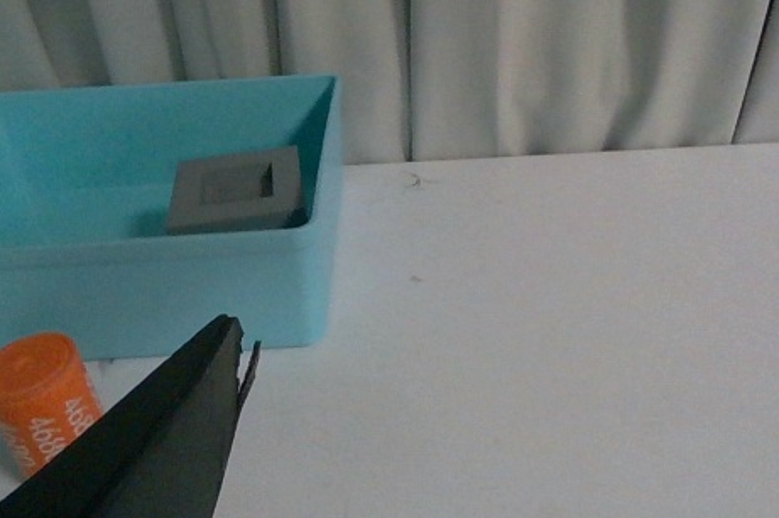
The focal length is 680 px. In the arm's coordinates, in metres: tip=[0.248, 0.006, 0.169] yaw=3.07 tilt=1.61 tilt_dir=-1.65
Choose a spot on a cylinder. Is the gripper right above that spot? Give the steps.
Cylinder: pixel (39, 404)
Going straight down, the gripper lands: below the picture
Offset right in the picture ≈ -0.205 m
Offset up in the picture ≈ 0.156 m
Picture right, in the arm's axes = (cos(yaw), sin(yaw)) = (cos(3.07), sin(3.07)) = (-0.997, 0.072)
Picture up, in the arm's axes = (-sin(yaw), cos(yaw)) = (-0.072, -0.997)
Move = offset right × picture right + offset up × picture up = -0.205 × (-0.997, 0.072) + 0.156 × (-0.072, -0.997) = (0.193, -0.170) m
Target = tip + move = (0.248, 0.006) + (0.193, -0.170) = (0.441, -0.164) m
Length of the move = √(0.193² + (-0.170)²) = 0.257 m
Lined up (within 0.02 m)? 0.257 ≥ 0.02, so no
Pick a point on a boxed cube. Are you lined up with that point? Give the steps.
Boxed cube: pixel (239, 191)
Going straight down, the gripper lands: below the picture
Offset right in the picture ≈ -0.148 m
Offset up in the picture ≈ 0.331 m
Picture right, in the arm's axes = (cos(yaw), sin(yaw)) = (cos(3.07), sin(3.07)) = (-0.997, 0.072)
Picture up, in the arm's axes = (-sin(yaw), cos(yaw)) = (-0.072, -0.997)
Move = offset right × picture right + offset up × picture up = -0.148 × (-0.997, 0.072) + 0.331 × (-0.072, -0.997) = (0.124, -0.341) m
Target = tip + move = (0.248, 0.006) + (0.124, -0.341) = (0.372, -0.335) m
Length of the move = √(0.124² + (-0.341)²) = 0.363 m
Lined up (within 0.02 m)? 0.363 ≥ 0.02, so no
